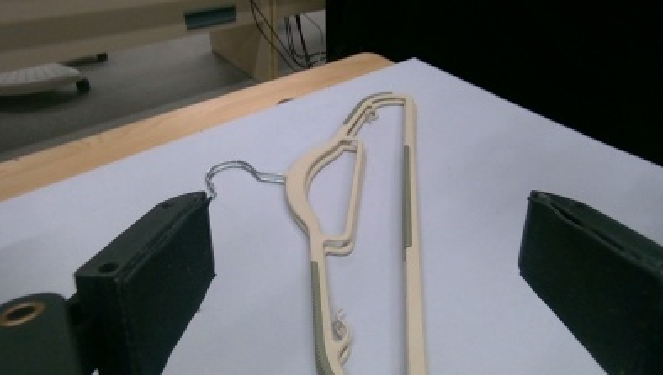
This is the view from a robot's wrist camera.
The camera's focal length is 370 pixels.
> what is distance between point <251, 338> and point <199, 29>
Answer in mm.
1441
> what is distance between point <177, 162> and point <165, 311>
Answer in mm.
337
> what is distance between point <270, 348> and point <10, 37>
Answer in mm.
1340
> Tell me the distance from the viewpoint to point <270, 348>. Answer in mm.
245
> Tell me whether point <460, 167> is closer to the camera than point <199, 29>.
yep
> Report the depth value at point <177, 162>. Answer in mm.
382
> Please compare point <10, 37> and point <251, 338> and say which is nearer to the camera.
point <251, 338>
